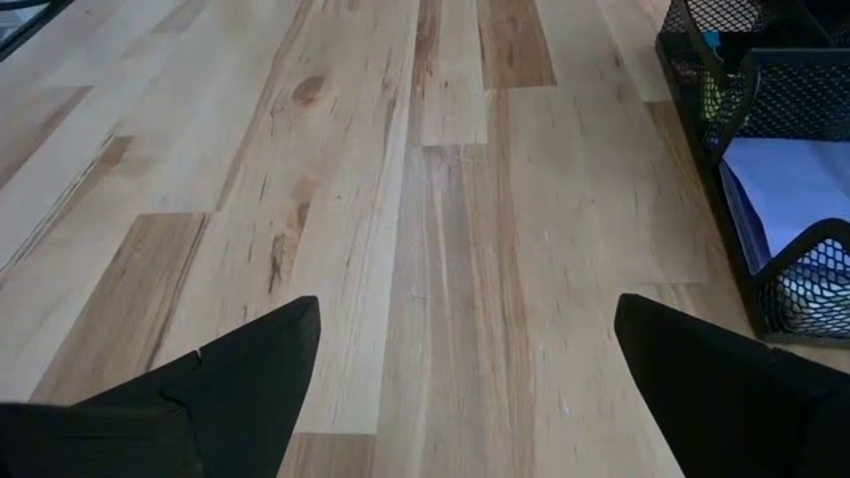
<question>Distance between end-effector fingertips and the organizer @ column 763, row 101, in mm? Reply in plain English.</question>
<answer>Something like 168 millimeters.</answer>
